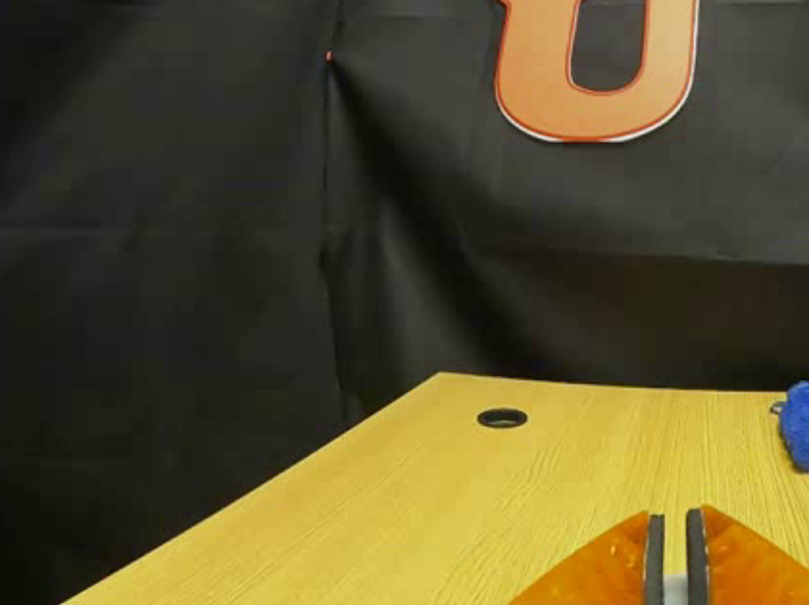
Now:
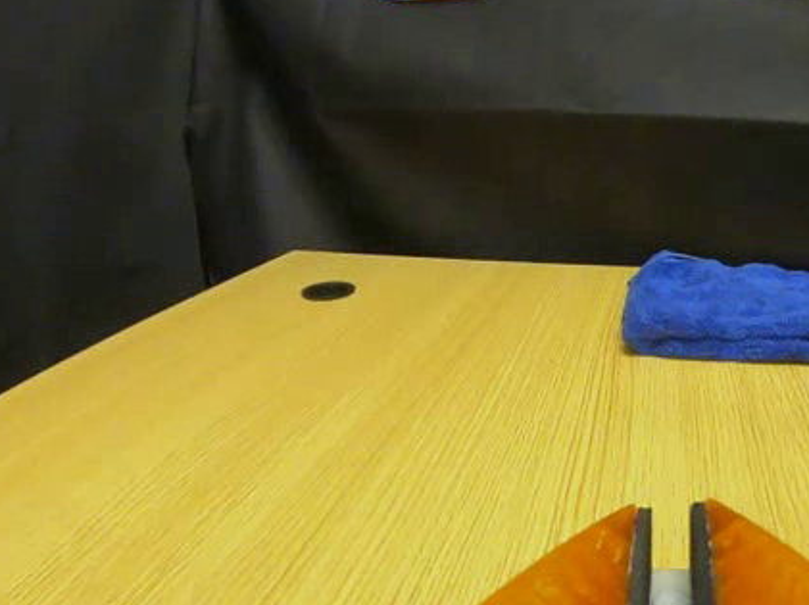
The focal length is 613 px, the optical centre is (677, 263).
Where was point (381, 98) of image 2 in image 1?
[530, 233]
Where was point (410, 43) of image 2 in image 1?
[556, 184]
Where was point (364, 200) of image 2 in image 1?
[510, 330]
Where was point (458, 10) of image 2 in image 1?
[603, 155]
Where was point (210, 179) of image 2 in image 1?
[347, 298]
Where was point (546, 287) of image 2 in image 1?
[700, 412]
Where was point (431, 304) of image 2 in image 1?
[607, 430]
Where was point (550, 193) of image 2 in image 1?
[694, 326]
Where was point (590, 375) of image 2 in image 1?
[777, 492]
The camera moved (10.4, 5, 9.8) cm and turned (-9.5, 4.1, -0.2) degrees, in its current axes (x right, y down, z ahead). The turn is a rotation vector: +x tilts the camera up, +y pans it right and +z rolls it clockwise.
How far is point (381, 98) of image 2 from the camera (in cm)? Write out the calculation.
Same point in image 1: (530, 233)
Lens distortion: too large to triangulate
Estimated depth ≈ 63.3 cm
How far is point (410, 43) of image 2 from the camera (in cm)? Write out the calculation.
Same point in image 1: (556, 184)
Lens distortion: too large to triangulate
Estimated depth ≈ 62.3 cm
